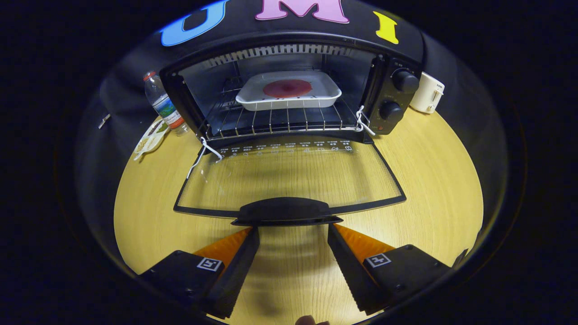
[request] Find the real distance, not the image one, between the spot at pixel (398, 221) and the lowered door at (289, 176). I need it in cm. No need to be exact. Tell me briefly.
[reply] Straight line: 18 cm.
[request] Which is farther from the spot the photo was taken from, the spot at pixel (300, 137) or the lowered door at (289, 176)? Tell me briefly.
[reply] I think the spot at pixel (300, 137).
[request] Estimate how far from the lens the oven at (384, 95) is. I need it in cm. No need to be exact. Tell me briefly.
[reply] Depth: 15 cm.
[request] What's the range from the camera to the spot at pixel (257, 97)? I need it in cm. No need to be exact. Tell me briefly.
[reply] Around 19 cm.
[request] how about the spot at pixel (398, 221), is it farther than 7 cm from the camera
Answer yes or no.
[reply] Yes
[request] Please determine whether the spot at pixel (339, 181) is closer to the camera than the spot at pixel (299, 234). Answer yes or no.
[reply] No
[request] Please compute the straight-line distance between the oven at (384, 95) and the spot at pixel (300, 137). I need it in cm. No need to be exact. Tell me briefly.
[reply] They're about 16 cm apart.
